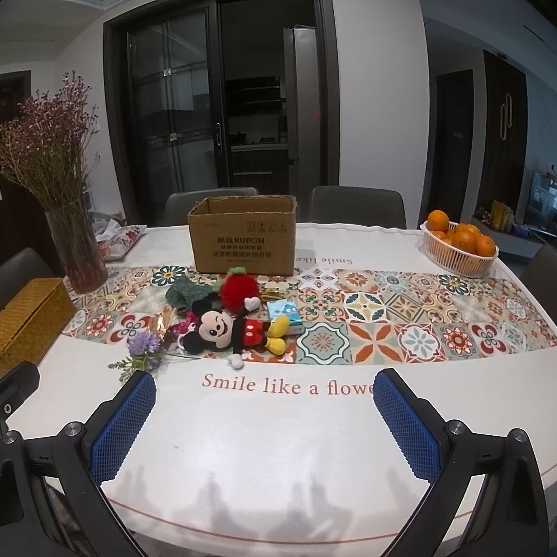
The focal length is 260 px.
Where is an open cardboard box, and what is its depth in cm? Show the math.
Pixel: (244, 234)
Endpoints: (189, 233), (295, 236)
Span in the image = sqrt((295 - 189)^2 + (236 - 233)^2) = 106 px
Physical span: about 23.6 cm
Depth = focal length * physical span / span in the image = 260 * 23.6 / 106 = 57.9 cm
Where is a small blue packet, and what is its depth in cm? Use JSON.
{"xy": [281, 311], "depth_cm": 46.5}
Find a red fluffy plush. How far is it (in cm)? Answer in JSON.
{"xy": [239, 289], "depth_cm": 48.7}
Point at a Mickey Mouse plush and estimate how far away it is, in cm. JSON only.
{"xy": [234, 328], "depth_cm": 42.2}
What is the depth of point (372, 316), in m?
0.480
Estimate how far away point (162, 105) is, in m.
1.396
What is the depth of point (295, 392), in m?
0.363
